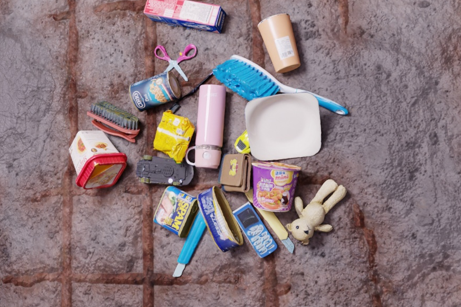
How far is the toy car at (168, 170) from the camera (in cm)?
119.7
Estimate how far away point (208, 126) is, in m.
1.129
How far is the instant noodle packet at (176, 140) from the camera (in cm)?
117.4
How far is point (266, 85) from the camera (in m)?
1.089
